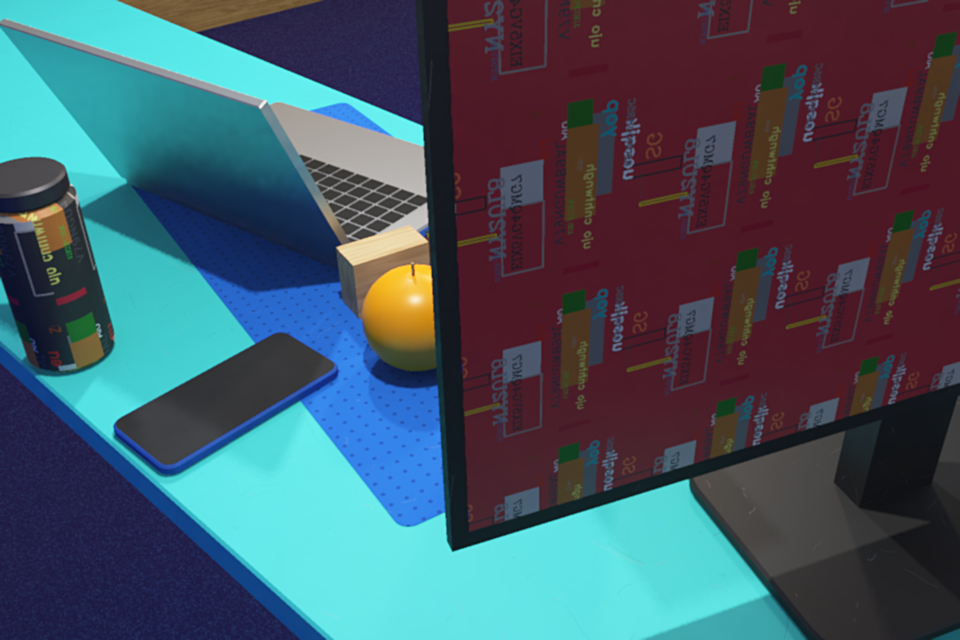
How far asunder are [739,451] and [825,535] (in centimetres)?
11.5

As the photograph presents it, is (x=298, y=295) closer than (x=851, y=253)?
No

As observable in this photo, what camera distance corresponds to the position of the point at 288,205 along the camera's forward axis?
0.847 meters

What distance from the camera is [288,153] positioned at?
0.767m

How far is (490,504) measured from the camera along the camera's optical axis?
50.5cm

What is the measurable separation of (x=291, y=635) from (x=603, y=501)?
1.198m

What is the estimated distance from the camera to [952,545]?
61.8 cm

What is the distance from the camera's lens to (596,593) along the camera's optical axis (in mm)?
607

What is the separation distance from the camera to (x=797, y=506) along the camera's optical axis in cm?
64.7

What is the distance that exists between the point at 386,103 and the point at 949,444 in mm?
2762

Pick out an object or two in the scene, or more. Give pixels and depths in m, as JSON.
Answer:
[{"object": "jar", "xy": [50, 267], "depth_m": 0.738}, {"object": "laptop", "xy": [234, 150], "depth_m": 0.817}]

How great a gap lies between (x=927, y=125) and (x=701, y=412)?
17.0 cm

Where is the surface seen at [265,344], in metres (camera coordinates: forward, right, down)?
(0.801, -0.163, 0.019)

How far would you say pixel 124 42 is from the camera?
4.524 feet

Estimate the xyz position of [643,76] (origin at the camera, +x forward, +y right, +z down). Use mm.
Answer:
(408, 63, -94)

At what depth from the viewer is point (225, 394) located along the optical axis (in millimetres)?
752

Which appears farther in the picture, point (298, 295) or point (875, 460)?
point (298, 295)
